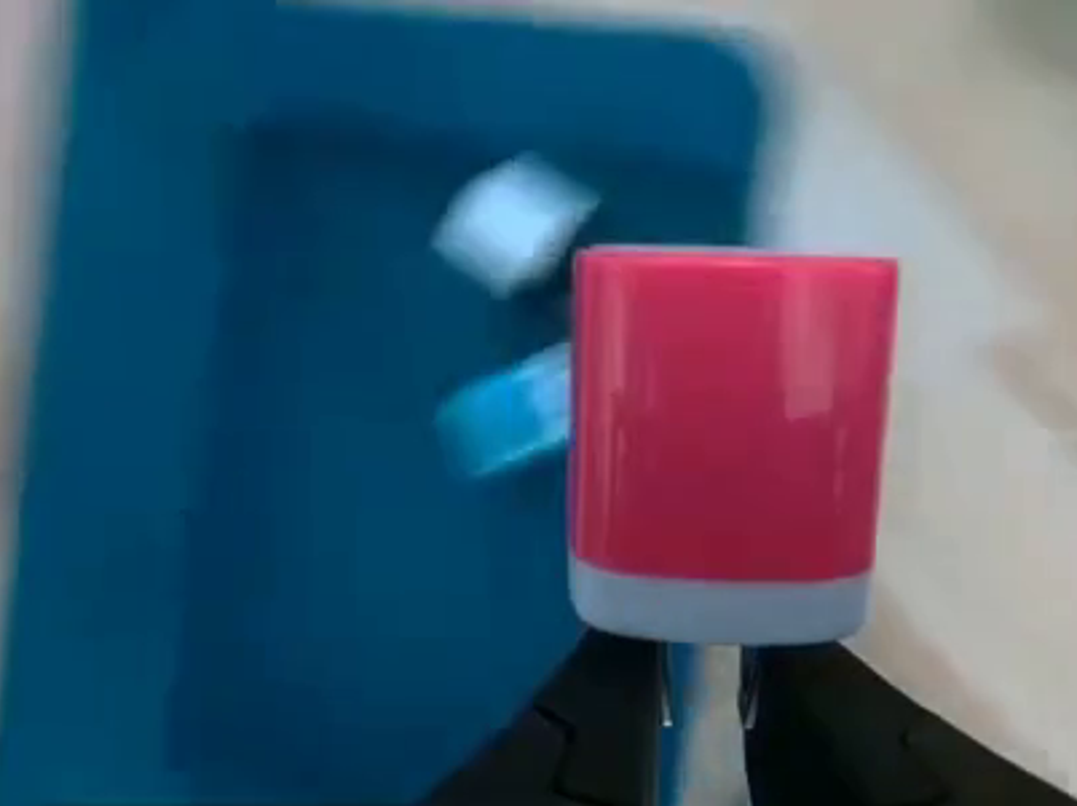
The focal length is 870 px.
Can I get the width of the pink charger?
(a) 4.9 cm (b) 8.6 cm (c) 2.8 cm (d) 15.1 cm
c
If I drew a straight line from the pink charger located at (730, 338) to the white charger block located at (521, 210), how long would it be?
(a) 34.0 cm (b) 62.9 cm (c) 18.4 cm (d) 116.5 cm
c
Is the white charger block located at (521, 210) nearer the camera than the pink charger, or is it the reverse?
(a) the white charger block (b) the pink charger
b
